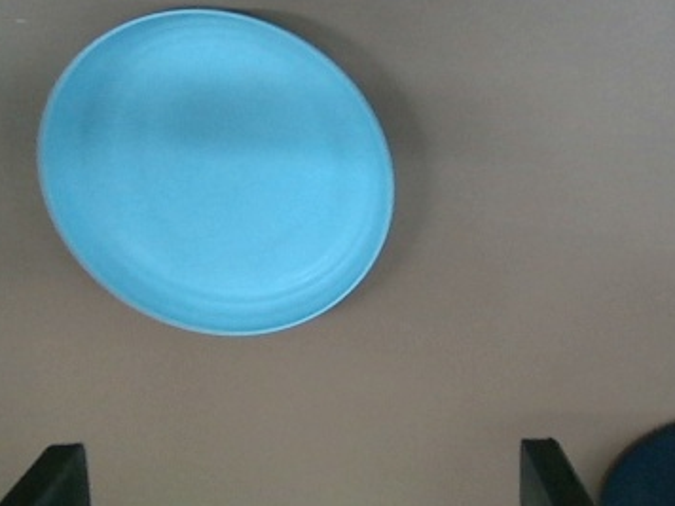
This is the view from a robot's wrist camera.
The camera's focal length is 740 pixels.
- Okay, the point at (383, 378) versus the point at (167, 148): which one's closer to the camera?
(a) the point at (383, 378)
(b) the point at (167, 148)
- b
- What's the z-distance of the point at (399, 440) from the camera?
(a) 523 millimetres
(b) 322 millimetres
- a
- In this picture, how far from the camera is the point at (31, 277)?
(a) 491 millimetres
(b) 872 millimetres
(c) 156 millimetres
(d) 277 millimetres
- a
